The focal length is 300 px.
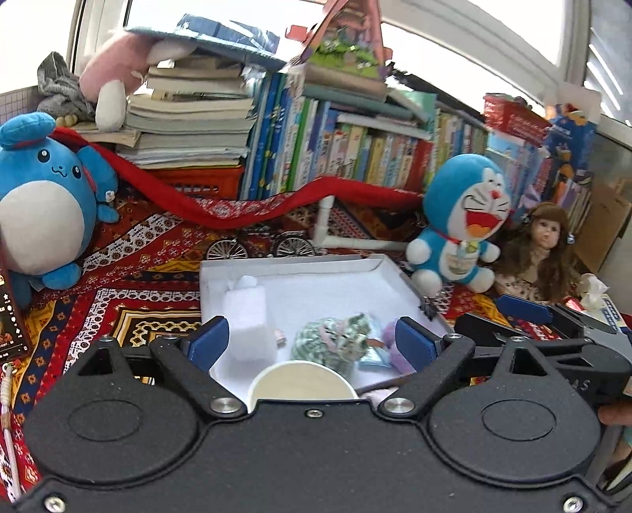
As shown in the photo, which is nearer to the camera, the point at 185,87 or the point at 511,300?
the point at 511,300

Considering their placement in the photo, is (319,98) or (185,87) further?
(319,98)

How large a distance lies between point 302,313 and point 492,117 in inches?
28.74

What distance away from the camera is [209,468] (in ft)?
0.130

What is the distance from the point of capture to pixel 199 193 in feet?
1.424

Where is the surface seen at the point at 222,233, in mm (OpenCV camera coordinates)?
(-145, -24, 455)

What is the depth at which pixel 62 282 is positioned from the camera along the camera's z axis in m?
0.295

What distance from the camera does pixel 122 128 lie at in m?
0.331

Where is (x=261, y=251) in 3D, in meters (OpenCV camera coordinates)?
(-0.082, 0.004, 0.458)

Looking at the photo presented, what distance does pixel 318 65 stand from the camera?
1.465ft

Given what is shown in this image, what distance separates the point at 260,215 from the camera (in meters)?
0.452

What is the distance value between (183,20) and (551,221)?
87.8cm

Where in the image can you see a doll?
(541, 245)

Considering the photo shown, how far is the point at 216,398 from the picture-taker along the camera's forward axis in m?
0.061

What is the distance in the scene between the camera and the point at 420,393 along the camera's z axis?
6.4 cm

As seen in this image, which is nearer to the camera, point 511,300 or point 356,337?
point 511,300

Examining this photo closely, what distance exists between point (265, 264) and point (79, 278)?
0.286 meters

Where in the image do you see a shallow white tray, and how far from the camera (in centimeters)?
[355,263], 47.8 centimeters

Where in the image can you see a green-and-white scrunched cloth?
(331, 343)

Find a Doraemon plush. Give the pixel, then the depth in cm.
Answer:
[462, 220], 41.7 cm

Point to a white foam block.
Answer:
(248, 320)

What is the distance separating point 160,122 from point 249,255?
245 millimetres

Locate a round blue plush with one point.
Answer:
(43,201)
